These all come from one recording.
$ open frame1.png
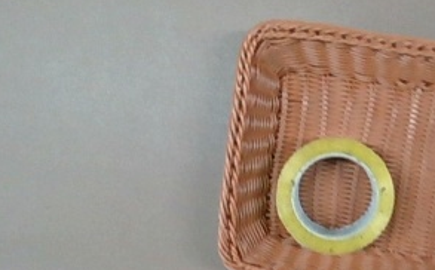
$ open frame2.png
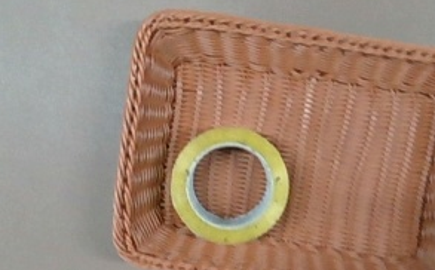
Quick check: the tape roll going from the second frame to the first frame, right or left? Right.
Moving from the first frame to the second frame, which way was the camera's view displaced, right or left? Right.
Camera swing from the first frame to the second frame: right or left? Right.
